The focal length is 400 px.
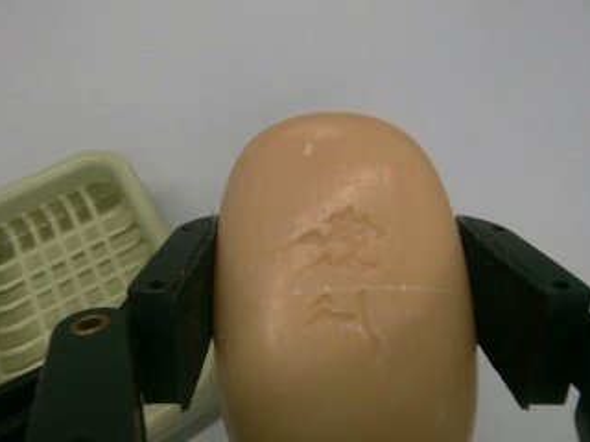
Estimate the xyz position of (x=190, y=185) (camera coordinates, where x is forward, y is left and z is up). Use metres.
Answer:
(0.206, 0.054, 0.019)

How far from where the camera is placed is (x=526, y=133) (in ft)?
0.729

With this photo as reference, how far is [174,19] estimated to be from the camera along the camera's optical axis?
10.52 inches

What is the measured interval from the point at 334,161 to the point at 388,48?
0.663 feet

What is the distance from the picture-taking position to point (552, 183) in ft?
0.679

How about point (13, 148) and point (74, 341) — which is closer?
point (74, 341)

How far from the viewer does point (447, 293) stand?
0.079 meters

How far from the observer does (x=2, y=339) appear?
0.500ft

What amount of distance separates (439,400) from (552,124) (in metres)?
0.213

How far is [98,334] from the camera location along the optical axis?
6.3 cm

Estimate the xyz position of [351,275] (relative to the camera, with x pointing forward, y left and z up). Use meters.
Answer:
(0.076, -0.011, -0.010)

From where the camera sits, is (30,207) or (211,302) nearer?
(211,302)

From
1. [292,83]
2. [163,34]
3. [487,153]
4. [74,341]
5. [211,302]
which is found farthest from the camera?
[163,34]

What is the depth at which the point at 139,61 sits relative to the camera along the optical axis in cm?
24.9

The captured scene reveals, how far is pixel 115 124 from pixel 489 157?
208mm

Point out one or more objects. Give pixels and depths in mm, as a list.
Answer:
- dish (43, 267): 169 mm
- soap (347, 284): 75 mm

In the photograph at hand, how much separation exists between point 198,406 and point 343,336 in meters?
0.094

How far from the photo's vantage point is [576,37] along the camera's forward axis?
0.851 ft
